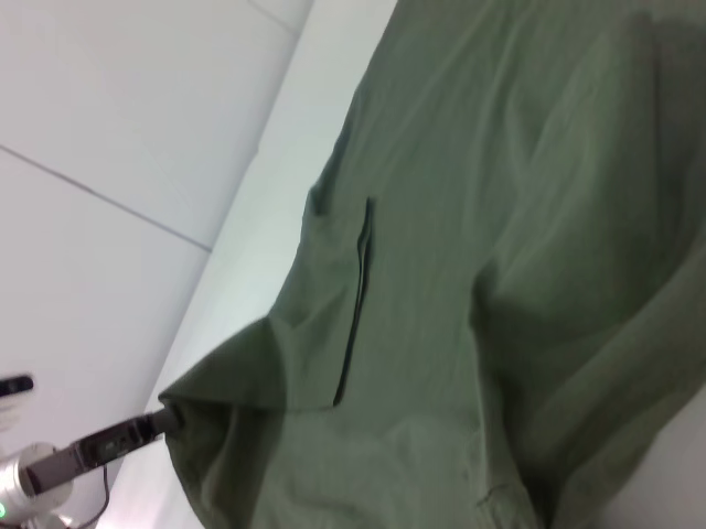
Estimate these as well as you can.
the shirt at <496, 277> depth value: 346 mm.
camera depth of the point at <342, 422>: 430 mm.
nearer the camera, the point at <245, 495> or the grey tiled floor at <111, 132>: The point at <245, 495>.
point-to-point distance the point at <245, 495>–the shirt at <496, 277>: 274 mm.
